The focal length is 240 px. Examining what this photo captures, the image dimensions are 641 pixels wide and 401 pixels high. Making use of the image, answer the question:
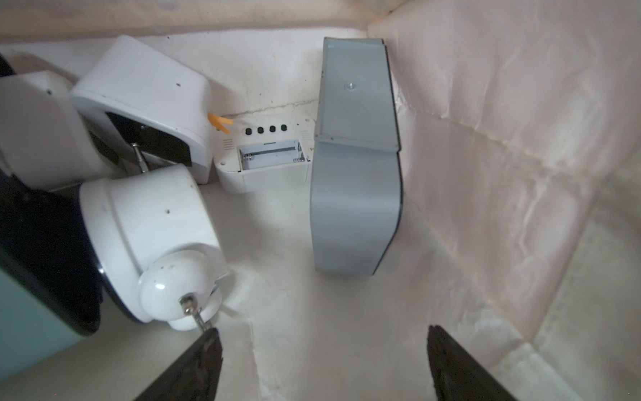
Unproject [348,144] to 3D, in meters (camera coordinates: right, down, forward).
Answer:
(0.014, -0.025, 0.119)

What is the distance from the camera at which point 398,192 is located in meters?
0.111

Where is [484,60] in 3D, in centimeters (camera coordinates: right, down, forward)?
(6.8, -5.4, 10.1)

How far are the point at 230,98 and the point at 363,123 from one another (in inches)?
5.49

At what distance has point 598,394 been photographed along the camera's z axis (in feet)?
0.243

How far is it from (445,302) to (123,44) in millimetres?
212

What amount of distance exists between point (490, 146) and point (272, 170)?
14.3cm

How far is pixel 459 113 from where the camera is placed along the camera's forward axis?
0.401 ft

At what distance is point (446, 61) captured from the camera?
12.3 cm

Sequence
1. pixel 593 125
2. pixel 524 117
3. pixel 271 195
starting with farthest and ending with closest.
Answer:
1. pixel 271 195
2. pixel 524 117
3. pixel 593 125

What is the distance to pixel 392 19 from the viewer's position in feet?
0.539

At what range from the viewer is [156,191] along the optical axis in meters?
0.128

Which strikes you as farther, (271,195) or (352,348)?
(271,195)

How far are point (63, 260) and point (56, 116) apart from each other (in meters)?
0.066

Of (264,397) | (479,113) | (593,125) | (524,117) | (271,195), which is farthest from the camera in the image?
(271,195)

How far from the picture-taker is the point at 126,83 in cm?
12.0

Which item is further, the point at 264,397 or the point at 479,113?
the point at 264,397

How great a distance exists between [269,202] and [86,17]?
15.6 centimetres

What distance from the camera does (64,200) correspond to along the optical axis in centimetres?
12.3

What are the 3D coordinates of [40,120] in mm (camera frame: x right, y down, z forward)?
(-133, -35, 116)

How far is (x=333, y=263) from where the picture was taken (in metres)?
0.157

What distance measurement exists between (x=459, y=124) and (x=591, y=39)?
0.058 m

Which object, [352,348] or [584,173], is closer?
[584,173]
